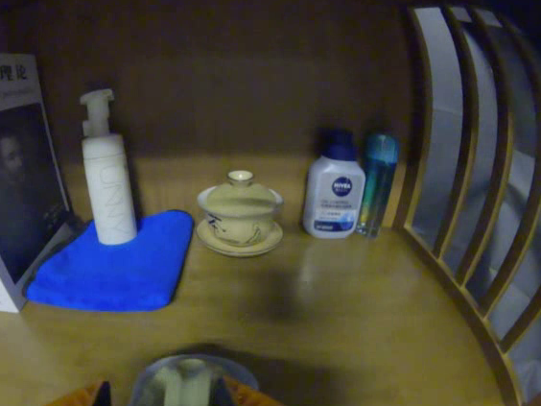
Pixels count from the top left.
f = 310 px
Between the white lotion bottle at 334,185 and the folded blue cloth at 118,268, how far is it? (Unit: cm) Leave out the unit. 23.1
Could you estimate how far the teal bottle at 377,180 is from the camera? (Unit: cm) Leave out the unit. 34.2
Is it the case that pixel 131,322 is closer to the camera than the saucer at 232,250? Yes
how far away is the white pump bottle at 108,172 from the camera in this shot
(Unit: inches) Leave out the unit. 10.5
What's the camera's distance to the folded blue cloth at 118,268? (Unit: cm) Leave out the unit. 23.4
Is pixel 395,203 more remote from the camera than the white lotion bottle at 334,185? Yes
